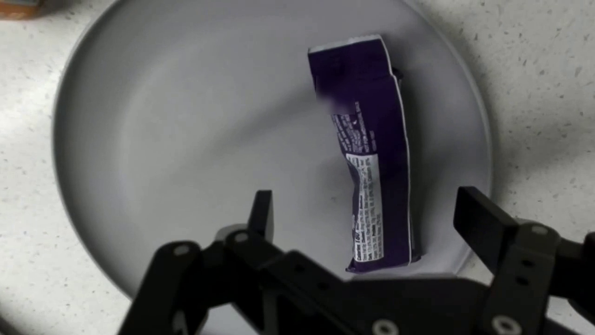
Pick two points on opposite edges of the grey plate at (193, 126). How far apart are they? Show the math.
Real size ≈ 25.4 cm
Opposite edges: (54, 152), (487, 122)
Size in the image = √((487 - 54)² + (152 - 122)²) = 434 px
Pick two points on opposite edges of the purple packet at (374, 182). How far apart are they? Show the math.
Real size ≈ 13.6 cm
Opposite edges: (349, 39), (390, 266)
Size in the image = √((390 - 349)² + (266 - 39)²) = 231 px
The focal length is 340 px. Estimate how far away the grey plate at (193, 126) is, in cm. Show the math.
Depth = focal length × real size / size in the image = 340 × 25.4 / 434 = 19.9 cm
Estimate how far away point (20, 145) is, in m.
0.227
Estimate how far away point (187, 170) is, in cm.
22.1
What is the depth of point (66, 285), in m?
0.268
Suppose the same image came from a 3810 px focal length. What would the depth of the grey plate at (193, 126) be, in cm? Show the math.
Depth = focal length × real size / size in the image = 3810 × 25.4 / 434 = 223.0 cm
